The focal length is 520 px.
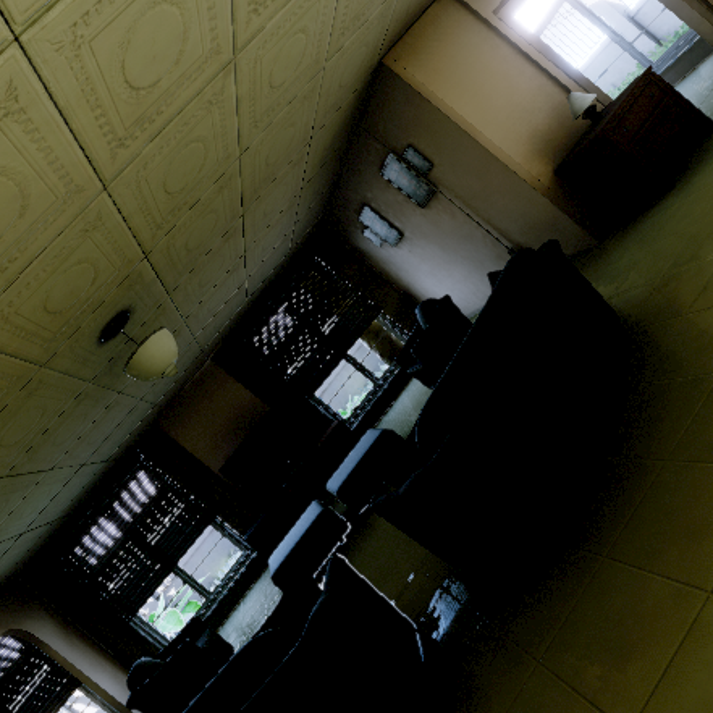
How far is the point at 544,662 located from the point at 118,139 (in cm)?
290

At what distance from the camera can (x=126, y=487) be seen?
7.63 metres

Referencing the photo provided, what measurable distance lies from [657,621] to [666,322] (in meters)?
1.92

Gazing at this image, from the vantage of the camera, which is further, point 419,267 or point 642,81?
point 419,267

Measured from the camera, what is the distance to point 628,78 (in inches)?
626

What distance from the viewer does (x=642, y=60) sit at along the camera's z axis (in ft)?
25.4

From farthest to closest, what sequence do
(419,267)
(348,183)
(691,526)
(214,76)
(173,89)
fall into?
(419,267) → (348,183) → (214,76) → (173,89) → (691,526)

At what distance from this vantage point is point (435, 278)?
7.99m

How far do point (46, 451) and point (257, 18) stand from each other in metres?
3.89

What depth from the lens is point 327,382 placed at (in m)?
14.9

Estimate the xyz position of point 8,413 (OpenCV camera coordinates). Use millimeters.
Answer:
(-2338, 379, 3285)

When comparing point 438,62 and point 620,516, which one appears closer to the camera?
point 620,516

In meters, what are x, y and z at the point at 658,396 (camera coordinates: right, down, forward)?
(1.49, 0.21, 2.69)

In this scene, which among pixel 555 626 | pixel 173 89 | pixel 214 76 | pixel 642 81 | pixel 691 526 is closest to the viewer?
pixel 691 526

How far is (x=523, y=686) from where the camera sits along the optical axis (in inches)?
80.4

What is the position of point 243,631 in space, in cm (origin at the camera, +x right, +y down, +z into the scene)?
(-144, 345, 629)

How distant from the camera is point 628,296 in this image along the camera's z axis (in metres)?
3.87

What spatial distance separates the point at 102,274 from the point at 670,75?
321 inches

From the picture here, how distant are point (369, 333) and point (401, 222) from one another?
4.99 meters

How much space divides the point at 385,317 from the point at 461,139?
3948mm

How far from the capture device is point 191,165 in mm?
3195

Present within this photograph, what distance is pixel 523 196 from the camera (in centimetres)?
542
